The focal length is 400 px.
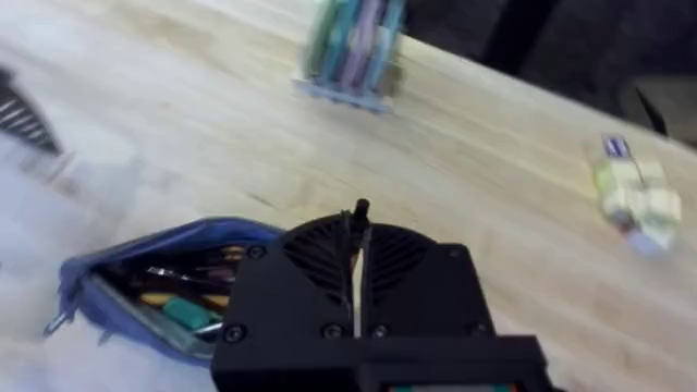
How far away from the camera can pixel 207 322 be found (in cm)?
35.5

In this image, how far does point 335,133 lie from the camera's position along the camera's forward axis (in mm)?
496

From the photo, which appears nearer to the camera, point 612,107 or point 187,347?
point 187,347

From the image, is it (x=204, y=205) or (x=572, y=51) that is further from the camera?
(x=572, y=51)

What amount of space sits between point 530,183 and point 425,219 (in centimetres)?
14.5

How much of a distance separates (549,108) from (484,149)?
0.413ft

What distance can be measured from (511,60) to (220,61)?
4.040 feet

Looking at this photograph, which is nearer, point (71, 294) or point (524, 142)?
point (71, 294)

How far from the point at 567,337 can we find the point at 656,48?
2.14 metres

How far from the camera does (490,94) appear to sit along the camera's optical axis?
546mm

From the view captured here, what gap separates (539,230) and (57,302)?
19.93 inches

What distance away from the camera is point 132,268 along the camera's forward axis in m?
0.35

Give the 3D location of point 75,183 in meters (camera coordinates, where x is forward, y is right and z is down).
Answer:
(0.436, -0.304, -0.007)

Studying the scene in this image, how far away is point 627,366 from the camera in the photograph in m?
0.40

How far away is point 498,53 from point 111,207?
4.579ft

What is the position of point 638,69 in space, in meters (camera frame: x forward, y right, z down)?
(1.851, 1.329, -0.565)

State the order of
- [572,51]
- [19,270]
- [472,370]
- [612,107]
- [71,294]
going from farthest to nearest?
[572,51], [612,107], [19,270], [71,294], [472,370]

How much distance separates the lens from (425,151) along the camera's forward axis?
494 millimetres

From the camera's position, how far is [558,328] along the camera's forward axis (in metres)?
0.41

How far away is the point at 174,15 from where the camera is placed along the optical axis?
1.861ft

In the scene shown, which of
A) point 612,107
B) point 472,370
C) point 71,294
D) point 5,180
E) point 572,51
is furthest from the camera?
point 572,51

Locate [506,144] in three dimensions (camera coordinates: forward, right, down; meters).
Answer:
(0.509, 0.197, -0.059)

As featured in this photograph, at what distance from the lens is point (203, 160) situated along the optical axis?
46.2 cm
